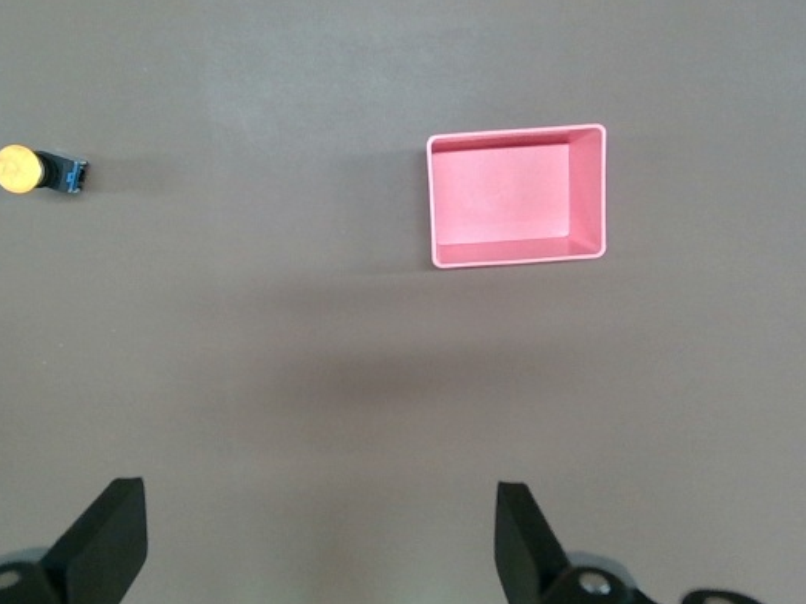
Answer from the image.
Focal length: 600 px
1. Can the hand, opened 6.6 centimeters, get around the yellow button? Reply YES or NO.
YES.
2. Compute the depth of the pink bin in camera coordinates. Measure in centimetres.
Around 55.4 centimeters.
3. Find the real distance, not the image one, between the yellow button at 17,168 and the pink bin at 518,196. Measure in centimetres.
43.1 centimeters or so.
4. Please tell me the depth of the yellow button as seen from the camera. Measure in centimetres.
Looks like 48.0 centimeters.
